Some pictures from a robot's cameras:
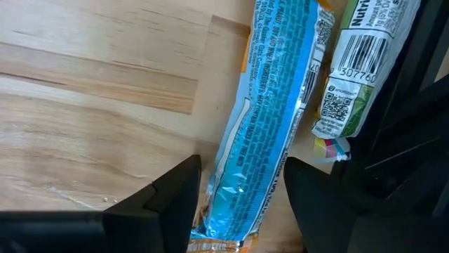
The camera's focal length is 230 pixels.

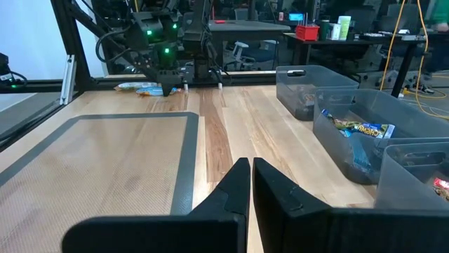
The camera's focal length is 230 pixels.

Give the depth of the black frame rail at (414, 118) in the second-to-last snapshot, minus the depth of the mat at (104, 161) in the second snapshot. -274 millimetres
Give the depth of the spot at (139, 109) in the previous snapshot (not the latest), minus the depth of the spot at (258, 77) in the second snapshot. -684 millimetres
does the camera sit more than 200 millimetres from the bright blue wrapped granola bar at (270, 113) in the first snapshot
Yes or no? no
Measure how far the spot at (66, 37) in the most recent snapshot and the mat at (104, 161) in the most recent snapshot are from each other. ~478 millimetres
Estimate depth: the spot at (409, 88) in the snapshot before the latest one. ~108 millimetres
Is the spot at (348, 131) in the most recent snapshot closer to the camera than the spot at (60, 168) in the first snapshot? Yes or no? no
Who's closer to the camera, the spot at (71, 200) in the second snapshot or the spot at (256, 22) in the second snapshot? the spot at (71, 200) in the second snapshot
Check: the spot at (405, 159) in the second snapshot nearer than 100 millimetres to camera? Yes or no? no
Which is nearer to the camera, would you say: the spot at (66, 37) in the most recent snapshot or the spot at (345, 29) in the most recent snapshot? the spot at (66, 37) in the most recent snapshot
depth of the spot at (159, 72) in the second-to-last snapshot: ~102 millimetres
